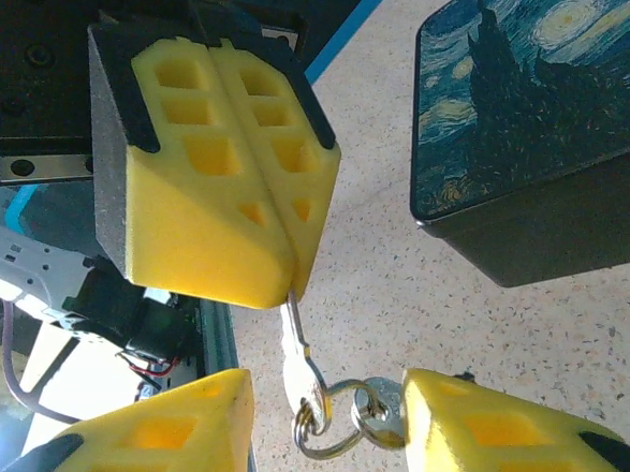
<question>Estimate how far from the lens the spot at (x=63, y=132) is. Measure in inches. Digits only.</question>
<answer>5</answer>
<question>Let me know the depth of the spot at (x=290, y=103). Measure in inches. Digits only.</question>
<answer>4</answer>
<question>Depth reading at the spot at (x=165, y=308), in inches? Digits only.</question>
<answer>20</answer>
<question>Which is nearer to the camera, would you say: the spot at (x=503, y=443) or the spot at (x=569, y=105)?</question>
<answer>spot at (x=503, y=443)</answer>
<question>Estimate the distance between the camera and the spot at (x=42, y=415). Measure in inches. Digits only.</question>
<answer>16</answer>
